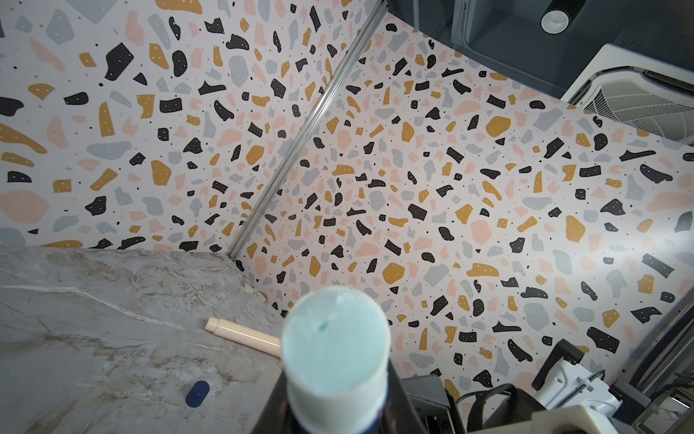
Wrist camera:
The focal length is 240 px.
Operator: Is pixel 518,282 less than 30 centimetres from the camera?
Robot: No
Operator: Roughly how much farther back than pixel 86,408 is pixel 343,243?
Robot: 48.2 centimetres
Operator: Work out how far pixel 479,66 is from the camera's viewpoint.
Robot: 73.0 centimetres
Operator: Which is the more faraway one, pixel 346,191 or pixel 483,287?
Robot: Pixel 346,191
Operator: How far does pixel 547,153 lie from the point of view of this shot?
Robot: 65.4 centimetres
